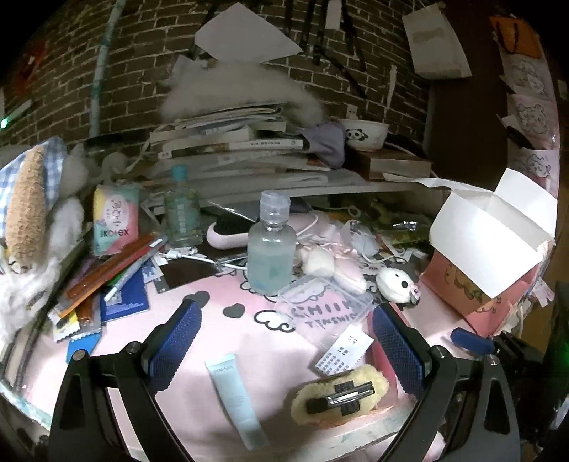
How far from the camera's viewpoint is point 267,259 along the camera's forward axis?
0.201 metres

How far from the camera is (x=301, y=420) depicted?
0.346ft

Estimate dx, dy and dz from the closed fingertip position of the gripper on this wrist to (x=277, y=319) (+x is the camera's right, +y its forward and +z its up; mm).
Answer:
(-6, 69, -38)

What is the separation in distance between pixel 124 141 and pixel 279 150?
519 mm

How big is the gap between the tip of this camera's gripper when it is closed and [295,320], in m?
0.080

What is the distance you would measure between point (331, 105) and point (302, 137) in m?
0.353

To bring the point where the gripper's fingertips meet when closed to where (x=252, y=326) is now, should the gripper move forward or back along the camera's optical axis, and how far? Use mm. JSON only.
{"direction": "forward", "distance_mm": 58}

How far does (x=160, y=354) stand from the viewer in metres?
0.066

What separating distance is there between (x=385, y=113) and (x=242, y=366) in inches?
32.59

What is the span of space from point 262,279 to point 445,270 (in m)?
0.241

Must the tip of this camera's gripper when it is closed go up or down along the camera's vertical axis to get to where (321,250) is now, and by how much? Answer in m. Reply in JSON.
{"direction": "up", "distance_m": 0.026}

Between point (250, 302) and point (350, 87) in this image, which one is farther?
point (350, 87)

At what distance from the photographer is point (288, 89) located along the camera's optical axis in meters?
0.397

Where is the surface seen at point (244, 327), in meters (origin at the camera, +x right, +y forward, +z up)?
(-0.036, 0.186, -0.077)

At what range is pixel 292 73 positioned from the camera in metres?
0.509

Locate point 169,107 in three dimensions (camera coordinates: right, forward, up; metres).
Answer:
(-0.226, 0.326, 0.266)

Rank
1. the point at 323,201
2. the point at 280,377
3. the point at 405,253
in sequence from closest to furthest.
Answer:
1. the point at 280,377
2. the point at 405,253
3. the point at 323,201

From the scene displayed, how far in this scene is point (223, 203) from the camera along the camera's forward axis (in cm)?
29.8

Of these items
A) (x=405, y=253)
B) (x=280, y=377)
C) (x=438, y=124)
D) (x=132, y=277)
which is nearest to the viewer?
(x=280, y=377)

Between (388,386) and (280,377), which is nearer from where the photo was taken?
(388,386)

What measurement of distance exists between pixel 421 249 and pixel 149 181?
1.603ft

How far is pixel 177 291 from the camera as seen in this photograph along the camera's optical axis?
211mm

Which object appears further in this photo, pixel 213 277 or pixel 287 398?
pixel 213 277

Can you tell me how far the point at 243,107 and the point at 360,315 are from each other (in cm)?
35.6

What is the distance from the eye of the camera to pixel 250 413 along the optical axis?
0.111 meters

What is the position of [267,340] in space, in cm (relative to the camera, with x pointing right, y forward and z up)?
(-1.4, 17.6, -8.5)

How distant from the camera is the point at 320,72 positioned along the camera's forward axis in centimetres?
51.9
